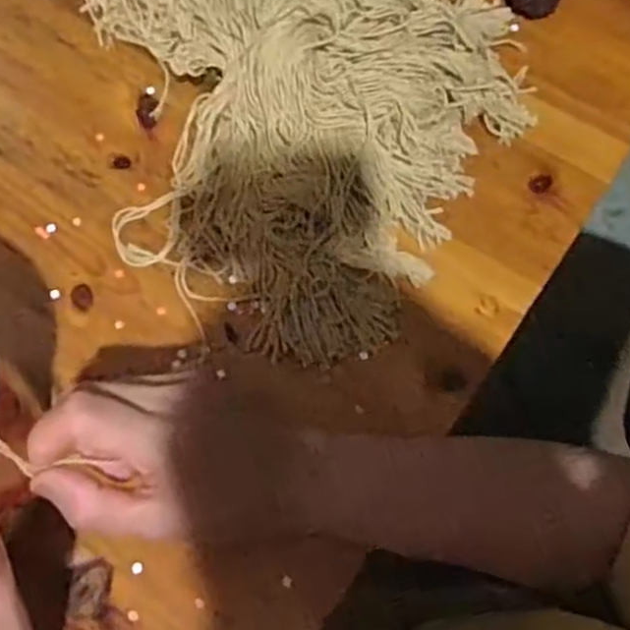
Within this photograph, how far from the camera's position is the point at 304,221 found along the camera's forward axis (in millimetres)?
441

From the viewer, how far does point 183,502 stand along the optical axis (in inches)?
12.73

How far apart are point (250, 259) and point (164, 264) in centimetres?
5.7

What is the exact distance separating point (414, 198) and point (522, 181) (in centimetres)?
7.9

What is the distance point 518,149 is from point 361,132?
118mm

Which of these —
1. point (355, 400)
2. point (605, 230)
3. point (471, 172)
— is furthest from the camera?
point (605, 230)

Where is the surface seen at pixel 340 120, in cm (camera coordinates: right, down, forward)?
(1.5, -11.7, 43.7)

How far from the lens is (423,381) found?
43.6 centimetres

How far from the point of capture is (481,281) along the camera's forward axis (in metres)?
0.454

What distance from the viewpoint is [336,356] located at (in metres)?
0.435

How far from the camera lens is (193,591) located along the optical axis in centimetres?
40.1

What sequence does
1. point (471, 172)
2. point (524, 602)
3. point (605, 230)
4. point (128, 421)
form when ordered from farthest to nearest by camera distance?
point (605, 230) → point (471, 172) → point (524, 602) → point (128, 421)

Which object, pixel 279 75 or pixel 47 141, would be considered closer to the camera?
pixel 279 75

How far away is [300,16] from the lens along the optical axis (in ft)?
1.451

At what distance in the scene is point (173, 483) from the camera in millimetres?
320

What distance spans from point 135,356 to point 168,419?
0.133 m

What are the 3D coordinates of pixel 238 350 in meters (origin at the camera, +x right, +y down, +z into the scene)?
(-0.045, 0.020, 0.444)

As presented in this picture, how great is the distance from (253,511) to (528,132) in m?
0.295

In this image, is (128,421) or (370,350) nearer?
(128,421)

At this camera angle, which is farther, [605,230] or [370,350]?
[605,230]

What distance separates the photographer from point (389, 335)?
44.1 centimetres

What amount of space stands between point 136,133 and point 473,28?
0.790 ft

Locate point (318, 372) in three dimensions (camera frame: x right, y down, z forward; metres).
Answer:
(0.003, 0.033, 0.436)
